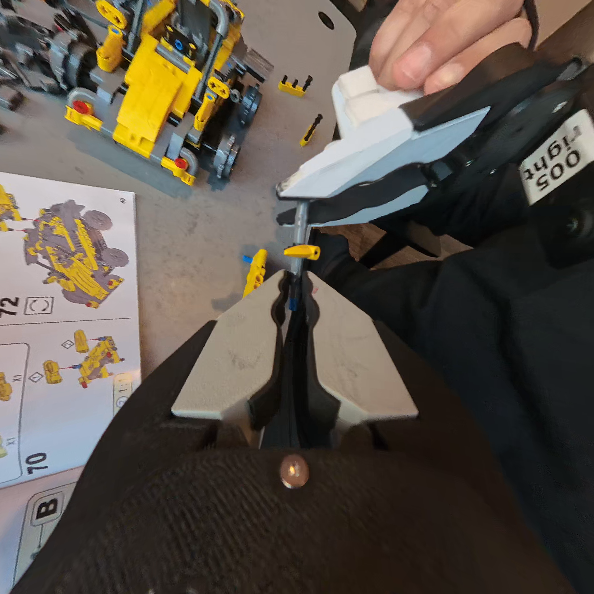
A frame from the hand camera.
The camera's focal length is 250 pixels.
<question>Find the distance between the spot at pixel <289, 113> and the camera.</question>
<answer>The range from the camera to the spot at pixel <289, 113> is 13 in.</answer>
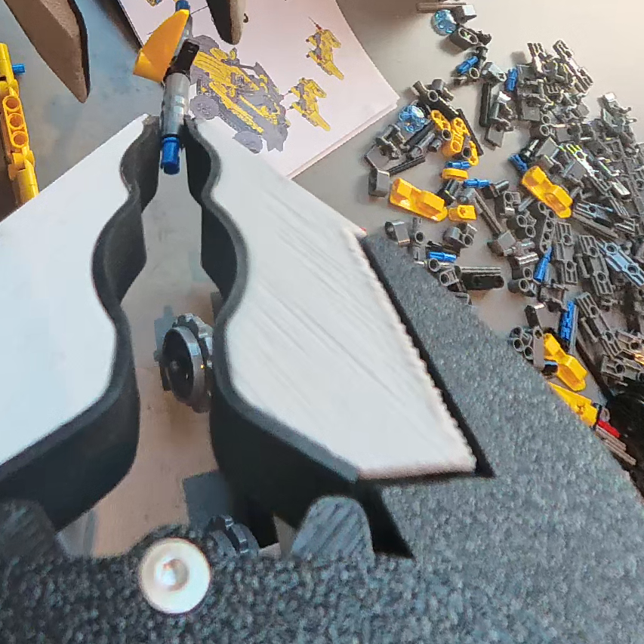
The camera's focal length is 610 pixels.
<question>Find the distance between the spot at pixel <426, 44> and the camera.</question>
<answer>The range from the camera to the spot at pixel <426, 44> is 15 in.</answer>
